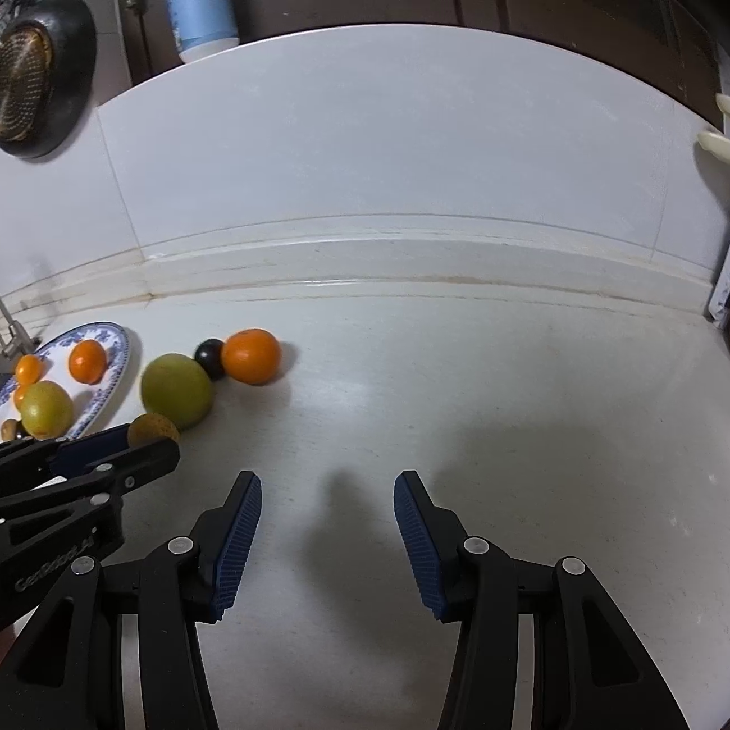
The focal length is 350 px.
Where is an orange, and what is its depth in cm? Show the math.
Pixel: (252, 353)
Opposite edges: (251, 329), (251, 384)
Span in the image = 384 - 329 = 55 px
True span ≈ 3.7 cm
Depth = focal length * true span / span in the image = 350 * 3.7 / 55 = 23.5 cm
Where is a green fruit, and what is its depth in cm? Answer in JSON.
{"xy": [177, 388], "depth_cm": 19.7}
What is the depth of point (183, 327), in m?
0.310
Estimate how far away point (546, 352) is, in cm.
22.9
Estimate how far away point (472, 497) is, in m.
0.162
